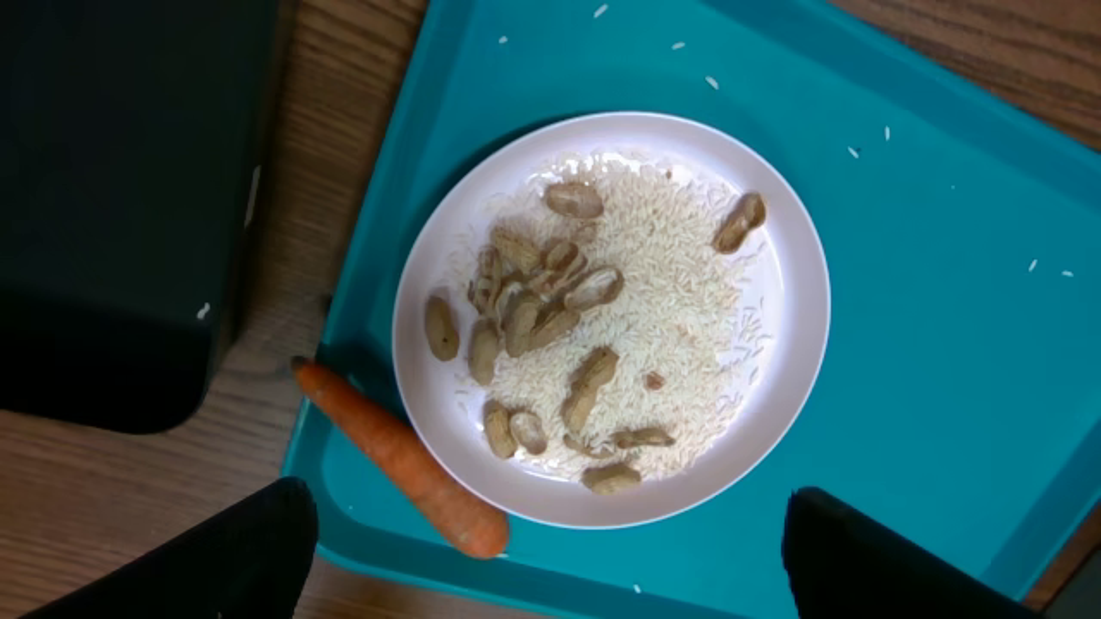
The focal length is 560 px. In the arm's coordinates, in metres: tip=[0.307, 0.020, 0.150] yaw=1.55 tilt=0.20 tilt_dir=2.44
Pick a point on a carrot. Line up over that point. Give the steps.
Carrot: pixel (468, 521)
Spot straight below the gripper: (506, 291)
Gap right in the image ≈ -0.018 m
Gap up in the image ≈ -0.100 m
Image right, in the arm's axes = (cos(yaw), sin(yaw)) = (cos(1.55), sin(1.55)) = (0.021, 1.000)
Image up, in the arm's axes = (-sin(yaw), cos(yaw)) = (-1.000, 0.021)
Move = gap right × image right + gap up × image up = -0.018 × (0.021, 1.000) + (-0.100) × (-1.000, 0.021) = (0.100, -0.020) m
Target = tip + move = (0.307, 0.020) + (0.100, -0.020) = (0.407, 0.000) m
Distance to move = √(0.100² + (-0.020)²) = 0.102 m
Lined up before the move (within 0.02 m)? 0.102 ≥ 0.02, so no
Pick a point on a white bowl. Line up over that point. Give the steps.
White bowl: pixel (553, 501)
Spot straight below the gripper: (506, 291)
Gap right in the image ≈ 0.021 m
Gap up in the image ≈ -0.103 m
Image right, in the arm's axes = (cos(yaw), sin(yaw)) = (cos(1.55), sin(1.55)) = (0.021, 1.000)
Image up, in the arm's axes = (-sin(yaw), cos(yaw)) = (-1.000, 0.021)
Move = gap right × image right + gap up × image up = 0.021 × (0.021, 1.000) + (-0.103) × (-1.000, 0.021) = (0.103, 0.019) m
Target = tip + move = (0.307, 0.020) + (0.103, 0.019) = (0.410, 0.039) m
Distance to move = √(0.103² + 0.019²) = 0.105 m
Lined up before the move (within 0.02 m)? 0.105 ≥ 0.02, so no
